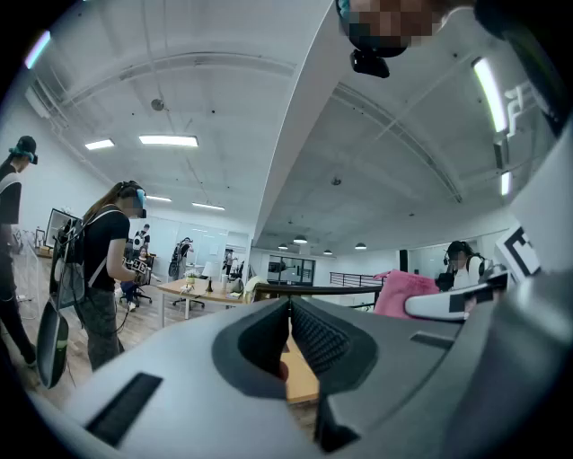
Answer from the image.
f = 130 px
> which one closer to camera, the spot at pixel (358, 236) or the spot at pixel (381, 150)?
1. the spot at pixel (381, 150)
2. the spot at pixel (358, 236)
1
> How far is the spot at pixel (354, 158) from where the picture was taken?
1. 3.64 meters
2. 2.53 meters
2
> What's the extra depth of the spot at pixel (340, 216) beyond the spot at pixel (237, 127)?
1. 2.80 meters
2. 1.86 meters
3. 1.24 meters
1
